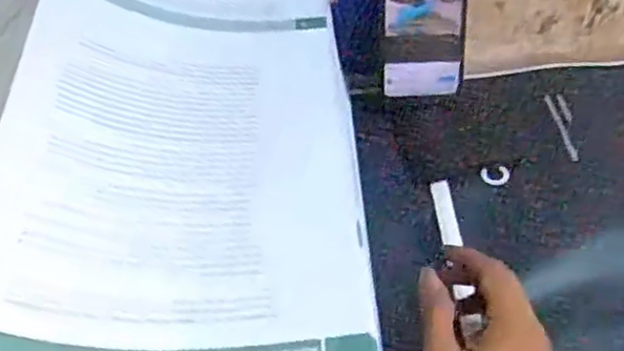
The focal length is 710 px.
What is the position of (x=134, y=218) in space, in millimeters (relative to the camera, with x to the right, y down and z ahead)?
(-101, 24, 407)

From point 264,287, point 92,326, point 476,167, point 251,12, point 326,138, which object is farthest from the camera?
point 476,167

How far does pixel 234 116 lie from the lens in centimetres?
47.5

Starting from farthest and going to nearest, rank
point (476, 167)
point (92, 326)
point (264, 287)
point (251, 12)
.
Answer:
point (476, 167) → point (251, 12) → point (264, 287) → point (92, 326)

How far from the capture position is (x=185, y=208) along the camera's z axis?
1.380 feet

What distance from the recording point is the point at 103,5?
1.625ft

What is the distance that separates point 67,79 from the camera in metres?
0.441

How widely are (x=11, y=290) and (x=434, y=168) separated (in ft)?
1.234

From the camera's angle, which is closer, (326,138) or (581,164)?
(326,138)

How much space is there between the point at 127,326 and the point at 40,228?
7.1 cm

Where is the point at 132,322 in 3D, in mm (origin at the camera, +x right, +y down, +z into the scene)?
(-93, 75, 370)

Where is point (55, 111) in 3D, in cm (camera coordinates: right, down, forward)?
(-15.3, -3.8, 42.1)

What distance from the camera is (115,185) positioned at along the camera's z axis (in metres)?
0.413

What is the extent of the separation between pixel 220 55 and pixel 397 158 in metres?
0.200

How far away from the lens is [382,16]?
62.9 centimetres

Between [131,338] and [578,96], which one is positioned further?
[578,96]

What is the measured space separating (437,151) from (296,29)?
0.174 meters

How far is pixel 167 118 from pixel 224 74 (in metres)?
0.062

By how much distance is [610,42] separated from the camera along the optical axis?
70.0 centimetres

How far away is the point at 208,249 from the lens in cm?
40.8

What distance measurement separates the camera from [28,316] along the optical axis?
0.349 meters

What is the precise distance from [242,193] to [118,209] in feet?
0.246

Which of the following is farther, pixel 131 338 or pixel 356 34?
pixel 356 34
